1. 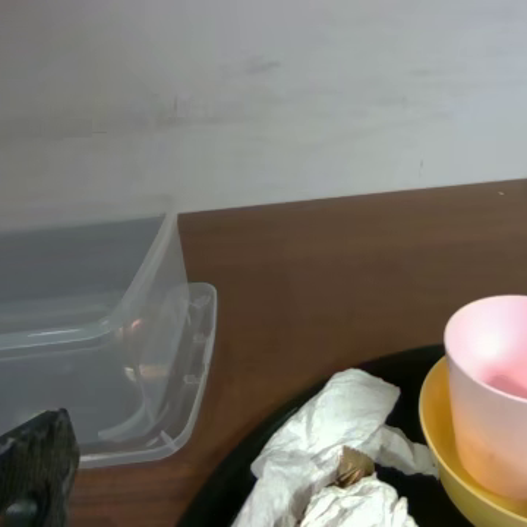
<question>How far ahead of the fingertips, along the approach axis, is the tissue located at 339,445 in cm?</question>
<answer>12.4</answer>
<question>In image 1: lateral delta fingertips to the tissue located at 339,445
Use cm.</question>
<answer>right 1.6</answer>
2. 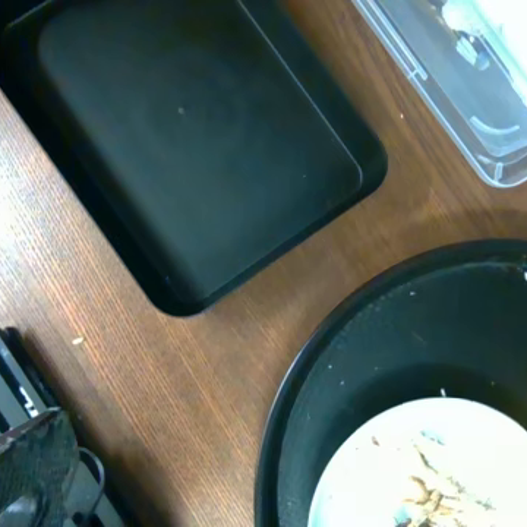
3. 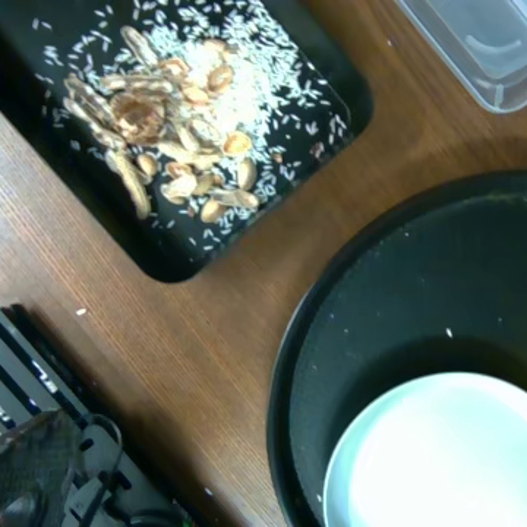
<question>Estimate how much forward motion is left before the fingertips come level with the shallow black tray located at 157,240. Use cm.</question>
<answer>24.5</answer>
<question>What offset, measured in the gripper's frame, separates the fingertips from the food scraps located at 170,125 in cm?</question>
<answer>left 9.8, then up 1.4, then forward 27.1</answer>
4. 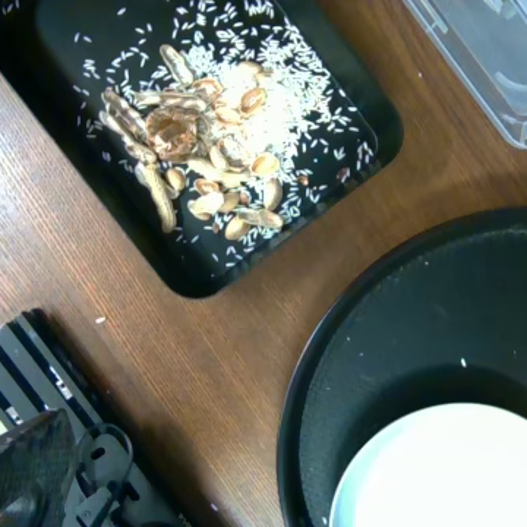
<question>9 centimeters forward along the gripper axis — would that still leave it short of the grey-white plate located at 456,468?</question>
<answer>yes</answer>
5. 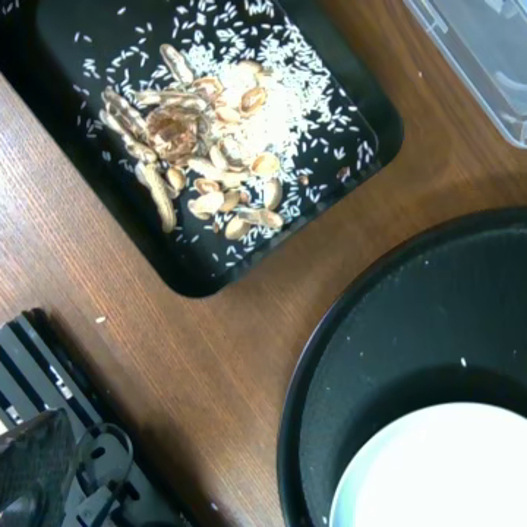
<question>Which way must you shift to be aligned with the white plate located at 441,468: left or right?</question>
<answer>right</answer>
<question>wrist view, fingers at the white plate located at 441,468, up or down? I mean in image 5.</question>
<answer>down</answer>
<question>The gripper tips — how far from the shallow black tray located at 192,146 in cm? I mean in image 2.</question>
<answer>30.1</answer>
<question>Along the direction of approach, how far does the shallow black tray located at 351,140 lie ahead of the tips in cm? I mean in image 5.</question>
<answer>28.0</answer>
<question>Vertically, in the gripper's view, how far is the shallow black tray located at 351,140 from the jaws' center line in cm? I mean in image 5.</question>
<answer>up 0.2</answer>
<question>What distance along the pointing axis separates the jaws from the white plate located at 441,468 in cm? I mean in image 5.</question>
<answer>18.3</answer>
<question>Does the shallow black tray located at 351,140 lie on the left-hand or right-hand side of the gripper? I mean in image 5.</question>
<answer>right</answer>
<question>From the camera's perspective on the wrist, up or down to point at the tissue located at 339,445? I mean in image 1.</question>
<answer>down</answer>
